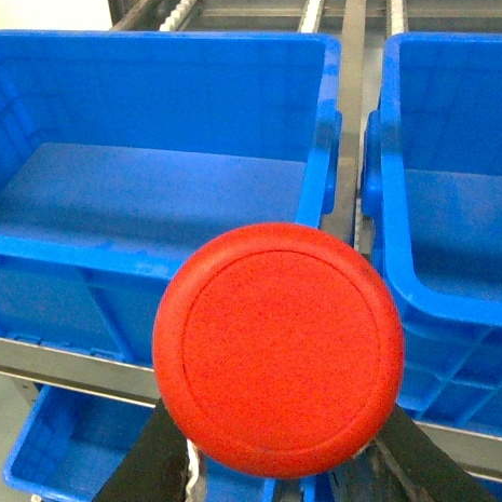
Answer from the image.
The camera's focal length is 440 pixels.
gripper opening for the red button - 36mm
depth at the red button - 60mm
